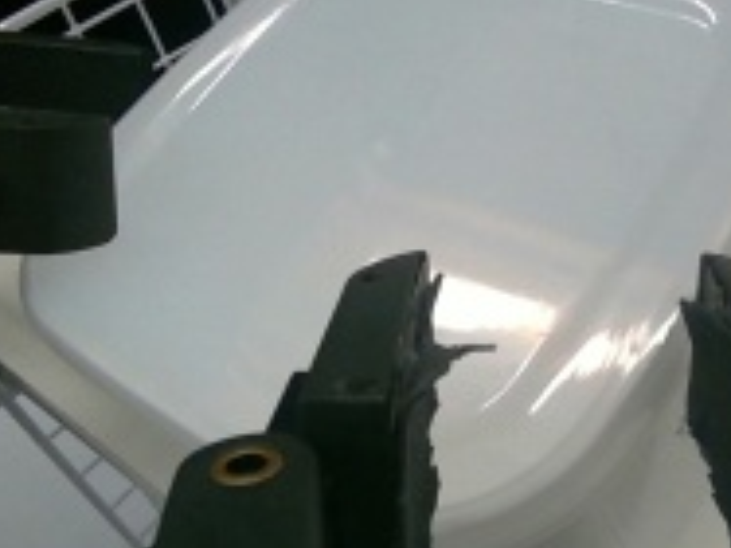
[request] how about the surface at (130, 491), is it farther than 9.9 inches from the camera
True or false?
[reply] true
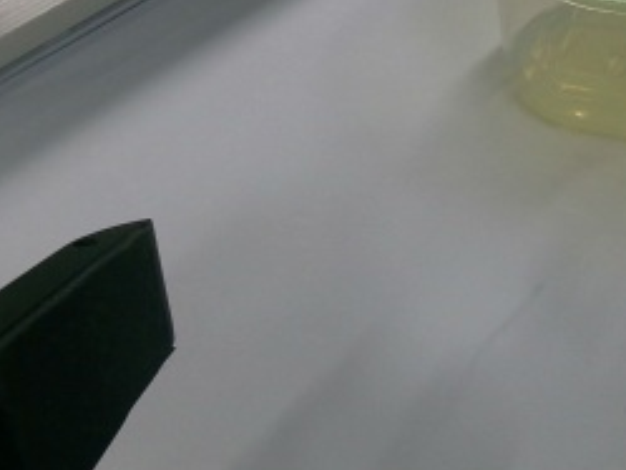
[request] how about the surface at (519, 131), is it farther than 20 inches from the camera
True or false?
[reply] false
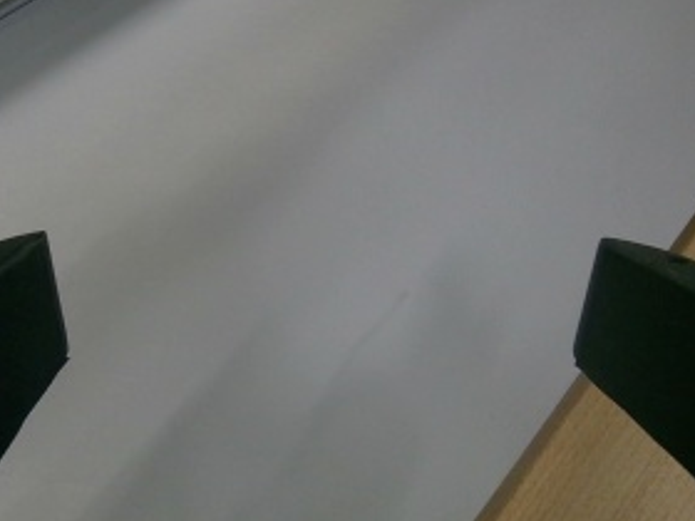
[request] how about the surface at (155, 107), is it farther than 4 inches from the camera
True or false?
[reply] true
